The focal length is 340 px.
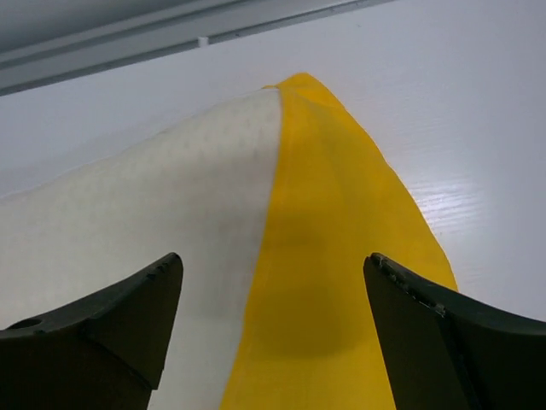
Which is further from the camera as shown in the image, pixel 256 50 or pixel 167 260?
pixel 256 50

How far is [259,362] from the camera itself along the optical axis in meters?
0.255

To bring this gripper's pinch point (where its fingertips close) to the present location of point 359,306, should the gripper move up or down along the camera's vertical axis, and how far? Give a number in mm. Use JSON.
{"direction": "down", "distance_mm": 49}

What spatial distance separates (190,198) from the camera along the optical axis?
0.940ft

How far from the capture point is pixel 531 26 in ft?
0.974

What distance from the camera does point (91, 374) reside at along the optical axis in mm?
76

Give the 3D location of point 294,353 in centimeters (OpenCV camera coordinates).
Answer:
(1.3, 10.8, 24.8)

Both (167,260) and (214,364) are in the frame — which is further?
(214,364)

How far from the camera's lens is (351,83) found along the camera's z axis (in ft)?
1.042

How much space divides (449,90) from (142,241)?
1.012ft

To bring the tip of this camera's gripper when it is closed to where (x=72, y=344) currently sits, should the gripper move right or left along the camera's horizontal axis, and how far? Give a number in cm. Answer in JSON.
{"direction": "left", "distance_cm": 4.0}

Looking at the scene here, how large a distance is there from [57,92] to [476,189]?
436 mm

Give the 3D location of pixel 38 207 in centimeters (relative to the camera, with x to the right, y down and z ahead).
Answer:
(-22.9, 0.0, 31.9)

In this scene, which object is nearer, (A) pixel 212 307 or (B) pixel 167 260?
(B) pixel 167 260

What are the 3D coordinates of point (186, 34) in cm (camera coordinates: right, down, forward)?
(-9.6, -18.2, 35.1)

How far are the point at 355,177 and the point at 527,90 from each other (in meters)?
0.182

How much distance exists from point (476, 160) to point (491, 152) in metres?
0.015

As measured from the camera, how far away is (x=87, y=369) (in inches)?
2.91

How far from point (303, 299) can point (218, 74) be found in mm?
230

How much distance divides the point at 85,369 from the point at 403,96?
31.9cm

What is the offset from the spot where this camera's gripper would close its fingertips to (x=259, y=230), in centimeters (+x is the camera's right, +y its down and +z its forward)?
(-1.2, -0.5, 12.3)

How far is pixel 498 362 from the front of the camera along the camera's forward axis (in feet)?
0.197

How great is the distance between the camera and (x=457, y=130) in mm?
305

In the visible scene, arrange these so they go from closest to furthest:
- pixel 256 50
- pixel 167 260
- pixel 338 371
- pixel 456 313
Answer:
pixel 456 313, pixel 167 260, pixel 338 371, pixel 256 50

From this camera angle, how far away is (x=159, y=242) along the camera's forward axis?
288mm

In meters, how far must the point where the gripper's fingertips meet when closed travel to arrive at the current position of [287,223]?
0.117

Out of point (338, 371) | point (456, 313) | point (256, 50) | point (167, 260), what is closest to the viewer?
point (456, 313)
